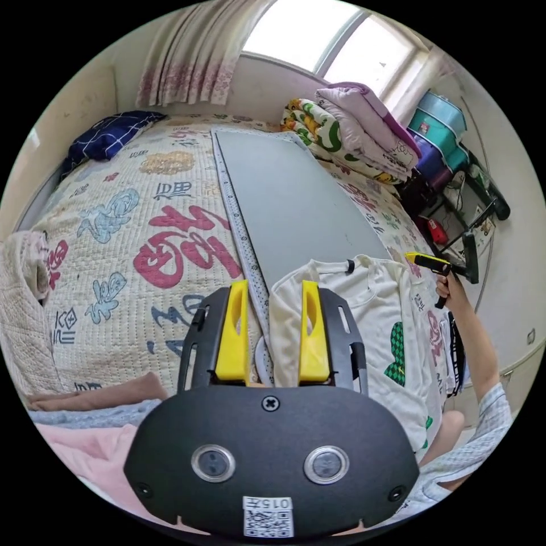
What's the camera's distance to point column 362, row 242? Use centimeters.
43.7 cm.
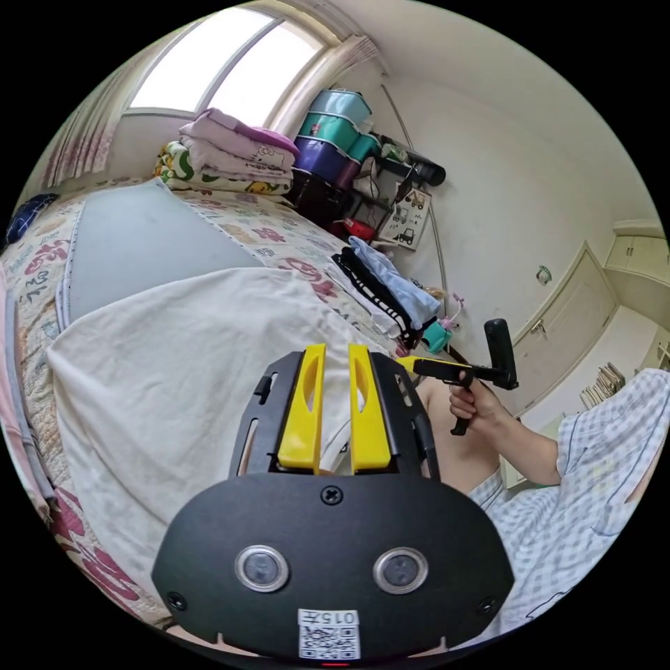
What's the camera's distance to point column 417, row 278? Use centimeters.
213.4 cm.
